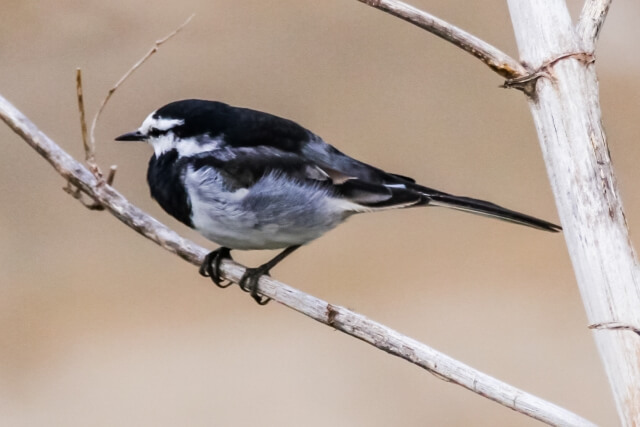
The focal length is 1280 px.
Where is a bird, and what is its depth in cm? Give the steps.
Location: (271, 183)
Opposite edges: (115, 138), (556, 231)
Span in the image = √((556 - 115)² + (231 - 138)²) = 451 px
Physical span ≈ 18.3 cm
Depth = focal length · physical span / span in the image = 1280 · 18.3 / 451 = 51.9 cm
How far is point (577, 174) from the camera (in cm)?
40.2
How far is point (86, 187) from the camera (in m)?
0.511
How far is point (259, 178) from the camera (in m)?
0.516
